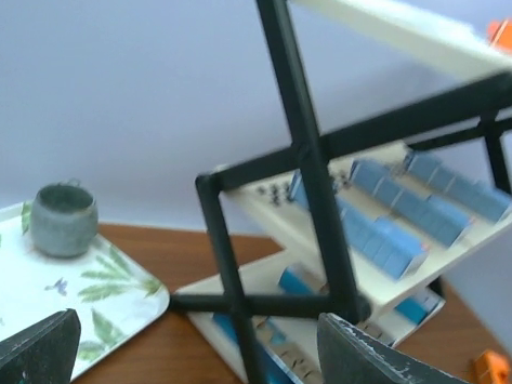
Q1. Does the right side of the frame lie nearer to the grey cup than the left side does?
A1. no

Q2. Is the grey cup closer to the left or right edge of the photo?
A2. left

